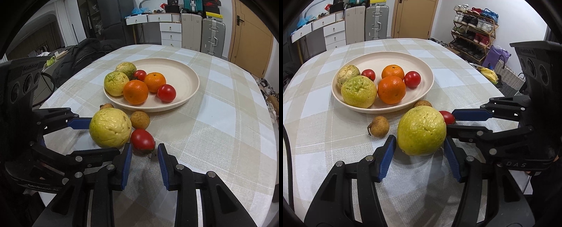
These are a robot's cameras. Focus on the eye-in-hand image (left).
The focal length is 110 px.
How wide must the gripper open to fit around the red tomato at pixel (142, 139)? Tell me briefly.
Best guess: 30 mm.
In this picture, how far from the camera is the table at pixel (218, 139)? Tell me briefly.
Roughly 133 mm from the viewpoint.
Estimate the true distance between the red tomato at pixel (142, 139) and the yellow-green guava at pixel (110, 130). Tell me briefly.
My estimate is 36 mm.
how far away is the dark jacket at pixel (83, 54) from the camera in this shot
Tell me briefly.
I'd say 592 mm.
